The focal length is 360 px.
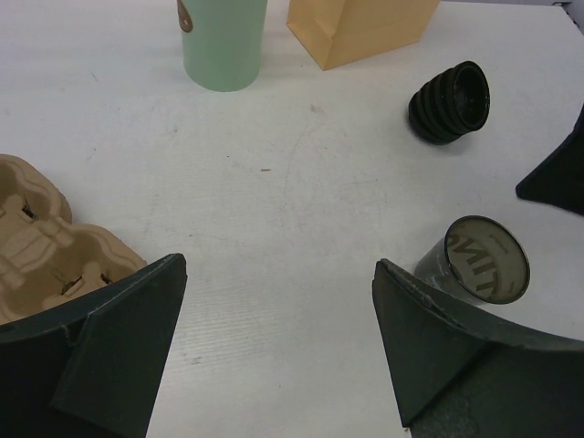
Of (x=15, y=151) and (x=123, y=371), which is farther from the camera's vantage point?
(x=15, y=151)

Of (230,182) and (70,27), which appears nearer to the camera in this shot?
(230,182)

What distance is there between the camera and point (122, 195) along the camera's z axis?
1.309 ft

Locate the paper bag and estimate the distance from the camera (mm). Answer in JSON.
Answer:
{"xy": [365, 27], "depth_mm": 511}

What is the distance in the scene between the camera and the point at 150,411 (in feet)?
0.379

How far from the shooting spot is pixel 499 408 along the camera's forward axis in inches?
2.39

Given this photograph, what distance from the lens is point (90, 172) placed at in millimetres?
405

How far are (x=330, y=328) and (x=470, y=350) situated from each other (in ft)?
1.058

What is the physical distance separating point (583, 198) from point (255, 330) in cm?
29.2

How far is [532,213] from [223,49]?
46.6 centimetres

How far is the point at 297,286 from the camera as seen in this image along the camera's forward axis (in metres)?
0.390

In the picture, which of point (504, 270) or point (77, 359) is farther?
point (504, 270)

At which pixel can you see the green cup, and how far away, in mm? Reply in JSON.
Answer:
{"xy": [224, 46], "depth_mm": 432}

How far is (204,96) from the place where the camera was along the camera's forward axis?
1.570ft

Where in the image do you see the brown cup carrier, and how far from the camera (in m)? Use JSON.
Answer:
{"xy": [36, 247], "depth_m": 0.294}

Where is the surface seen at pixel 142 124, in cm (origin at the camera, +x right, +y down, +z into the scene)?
(-18.3, -12.3, 44.4)

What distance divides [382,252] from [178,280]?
324 millimetres

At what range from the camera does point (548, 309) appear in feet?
1.419

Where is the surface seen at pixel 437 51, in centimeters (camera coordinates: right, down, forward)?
(25.3, -29.5, 61.1)

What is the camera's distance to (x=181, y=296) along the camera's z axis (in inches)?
5.73
